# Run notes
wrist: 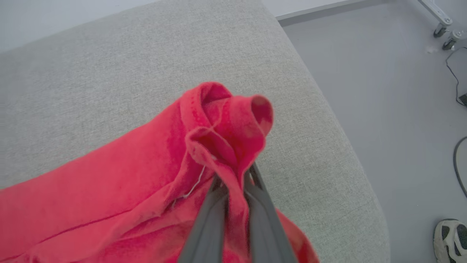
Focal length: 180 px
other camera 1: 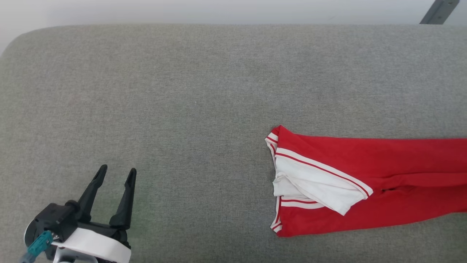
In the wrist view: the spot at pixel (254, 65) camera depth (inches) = 9.6
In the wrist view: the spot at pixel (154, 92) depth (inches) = 8.8
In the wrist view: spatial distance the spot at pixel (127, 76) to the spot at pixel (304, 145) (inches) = 9.3
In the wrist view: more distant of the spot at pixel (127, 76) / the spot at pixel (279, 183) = spot at pixel (127, 76)
